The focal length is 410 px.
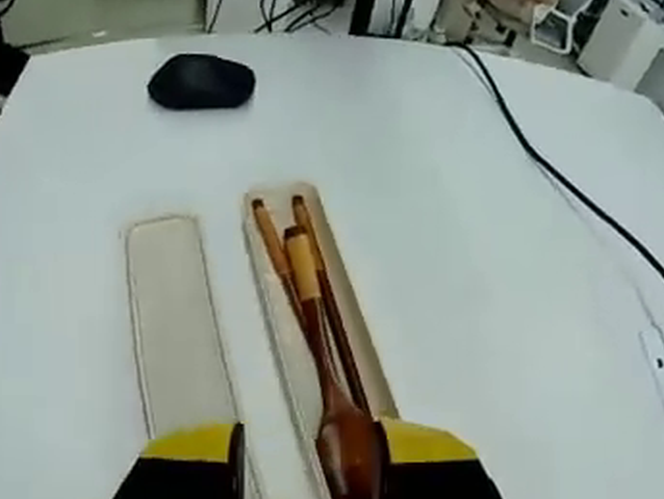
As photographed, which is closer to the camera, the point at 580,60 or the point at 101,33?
the point at 101,33

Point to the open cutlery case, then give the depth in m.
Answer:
(285, 338), 0.236 m

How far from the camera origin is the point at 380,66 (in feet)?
1.439

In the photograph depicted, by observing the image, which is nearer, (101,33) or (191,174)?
(191,174)

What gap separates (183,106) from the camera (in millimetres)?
332

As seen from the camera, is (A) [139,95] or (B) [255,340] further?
(A) [139,95]

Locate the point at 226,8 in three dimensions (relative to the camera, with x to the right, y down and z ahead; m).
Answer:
(-0.510, -1.204, 1.725)

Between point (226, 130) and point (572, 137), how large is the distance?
1.411 ft

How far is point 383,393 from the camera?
0.691ft

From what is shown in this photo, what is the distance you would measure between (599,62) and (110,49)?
11.940 ft

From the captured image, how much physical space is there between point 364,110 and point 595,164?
31.1 centimetres

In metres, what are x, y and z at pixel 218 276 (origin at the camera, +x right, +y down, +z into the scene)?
(-0.072, 0.017, 0.251)

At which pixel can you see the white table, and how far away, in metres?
[530, 332], 0.274 metres

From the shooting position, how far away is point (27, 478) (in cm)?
15.2

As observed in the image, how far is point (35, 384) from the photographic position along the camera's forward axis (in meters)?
0.184

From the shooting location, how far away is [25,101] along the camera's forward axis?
1.018ft

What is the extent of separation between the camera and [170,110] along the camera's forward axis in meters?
0.332

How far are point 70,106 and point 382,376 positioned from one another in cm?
36.1

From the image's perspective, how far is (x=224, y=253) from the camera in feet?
0.858
